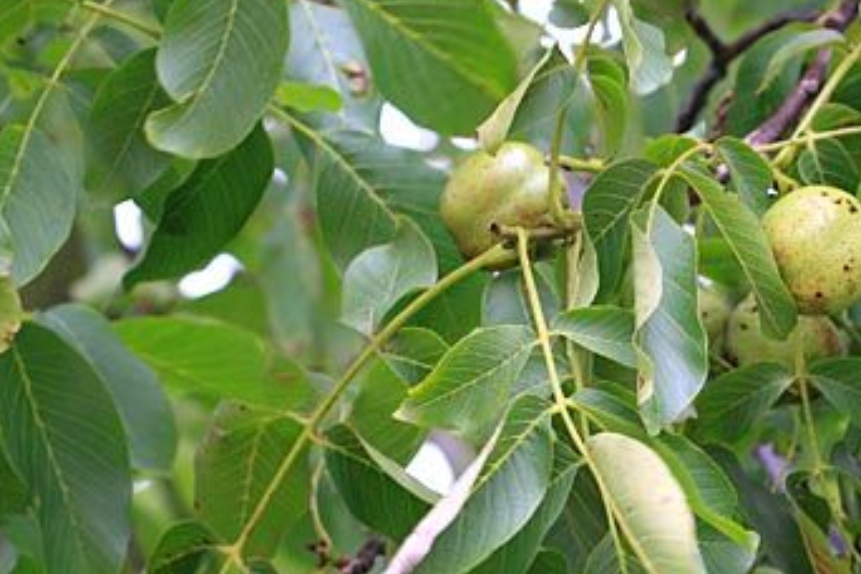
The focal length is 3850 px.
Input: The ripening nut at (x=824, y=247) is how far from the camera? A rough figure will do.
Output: 1.4 metres
